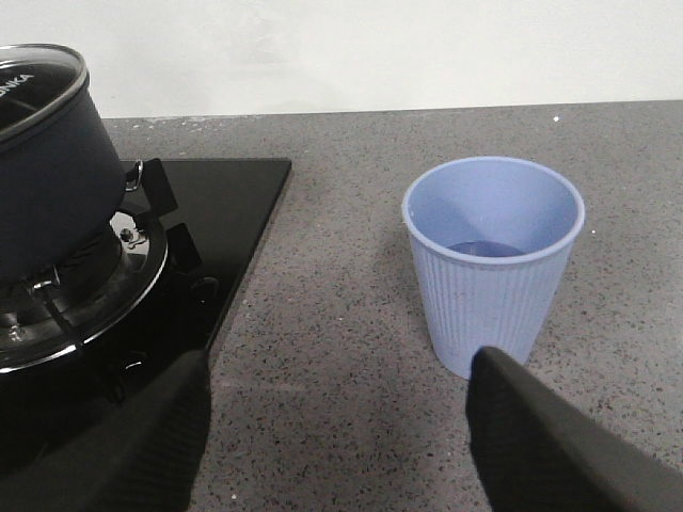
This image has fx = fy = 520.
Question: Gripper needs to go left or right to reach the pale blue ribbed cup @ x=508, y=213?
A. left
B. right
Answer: B

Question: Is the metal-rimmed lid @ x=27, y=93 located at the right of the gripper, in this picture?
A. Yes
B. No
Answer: B

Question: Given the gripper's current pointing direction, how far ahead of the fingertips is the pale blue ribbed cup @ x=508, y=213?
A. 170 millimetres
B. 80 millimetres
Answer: A

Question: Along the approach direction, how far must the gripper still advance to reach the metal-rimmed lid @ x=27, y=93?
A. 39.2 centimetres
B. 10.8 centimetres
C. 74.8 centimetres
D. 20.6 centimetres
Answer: D

